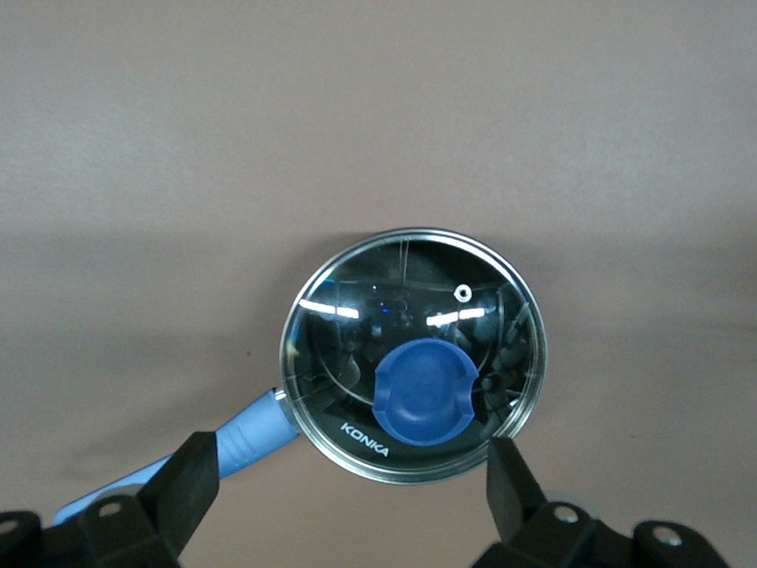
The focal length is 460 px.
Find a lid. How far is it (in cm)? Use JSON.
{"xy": [414, 346], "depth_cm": 24.2}
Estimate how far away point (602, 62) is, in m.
0.349
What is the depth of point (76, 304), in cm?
36.0
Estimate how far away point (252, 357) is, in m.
0.376
